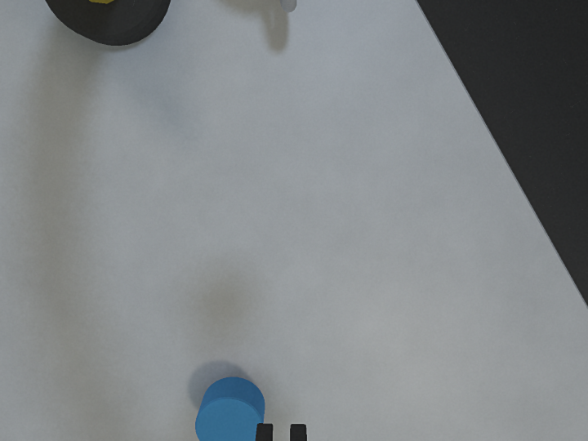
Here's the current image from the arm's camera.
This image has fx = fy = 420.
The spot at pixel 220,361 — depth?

approximately 37.0 cm

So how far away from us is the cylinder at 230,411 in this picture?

approximately 34.4 cm

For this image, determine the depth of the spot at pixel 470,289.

approximately 35.8 cm

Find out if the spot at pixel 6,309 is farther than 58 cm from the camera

no

